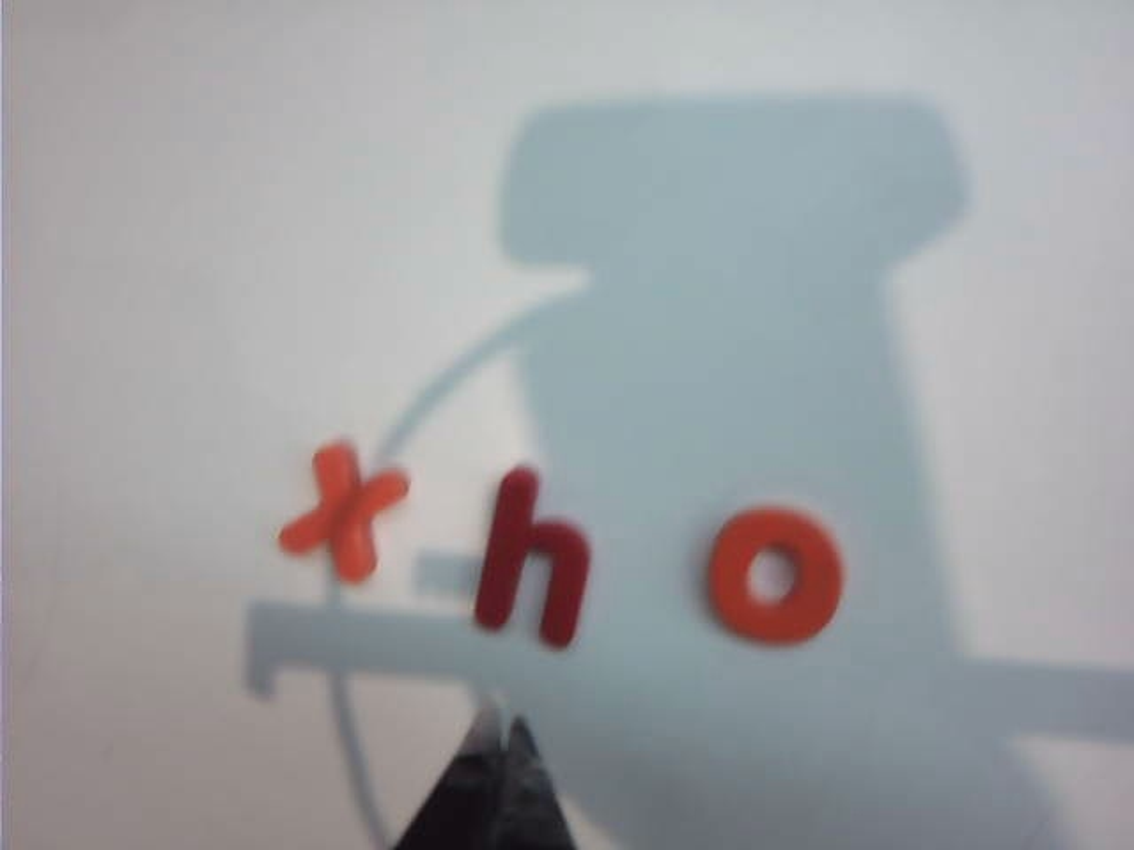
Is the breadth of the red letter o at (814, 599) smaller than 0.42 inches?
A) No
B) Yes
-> A
